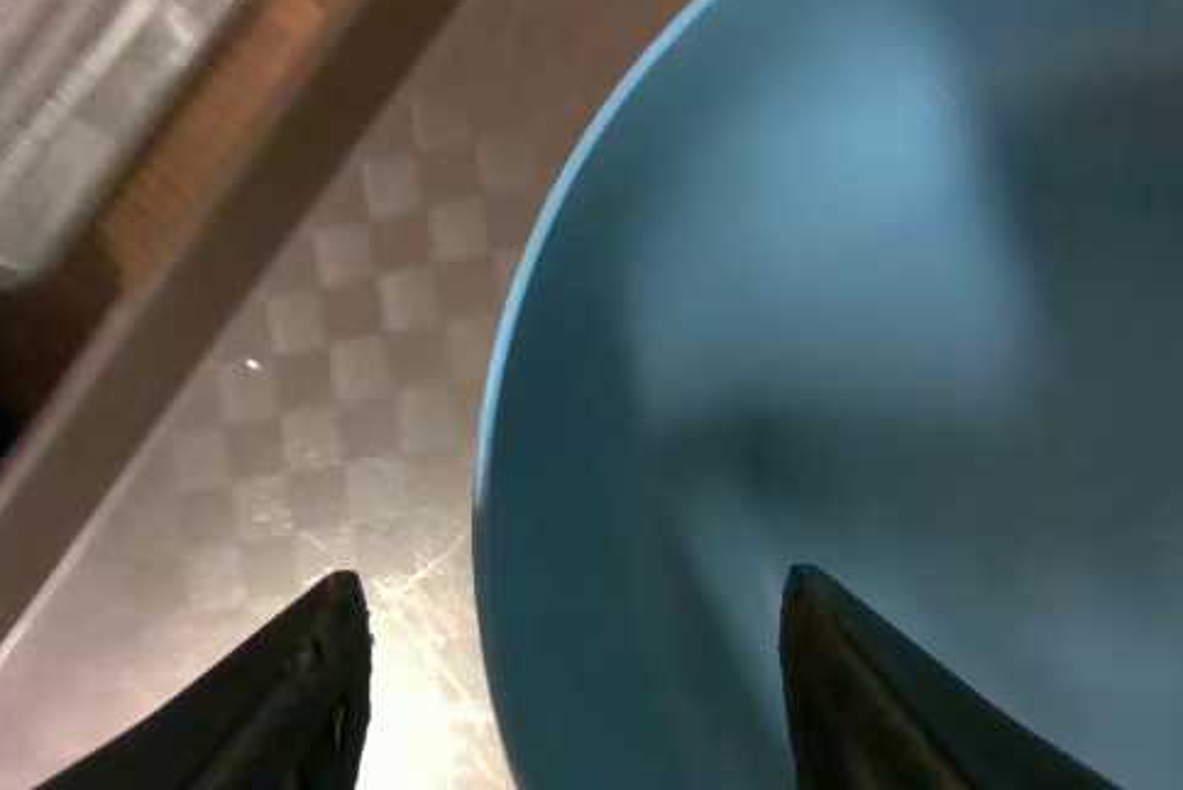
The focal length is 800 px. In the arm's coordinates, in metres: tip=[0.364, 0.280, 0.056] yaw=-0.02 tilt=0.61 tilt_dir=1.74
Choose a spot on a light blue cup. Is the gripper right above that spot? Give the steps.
Light blue cup: at (920, 350)
Going straight down, the gripper lands at: (579, 605)
Offset right in the picture ≈ 0.062 m
Offset up in the picture ≈ 0.042 m
Picture right, in the arm's axes = (cos(yaw), sin(yaw)) = (cos(-0.02), sin(-0.02)) = (1.000, -0.020)
Picture up, in the arm's axes = (-sin(yaw), cos(yaw)) = (0.020, 1.000)
Move = offset right · picture right + offset up · picture up = 0.062 · (1.000, -0.020) + 0.042 · (0.020, 1.000) = (0.063, 0.041) m
Target = tip + move = (0.364, 0.280) + (0.063, 0.041) = (0.427, 0.321) m
Length of the move = √(0.063² + 0.041²) = 0.075 m
Lined up (within 0.02 m)? 0.075 ≥ 0.02, so no
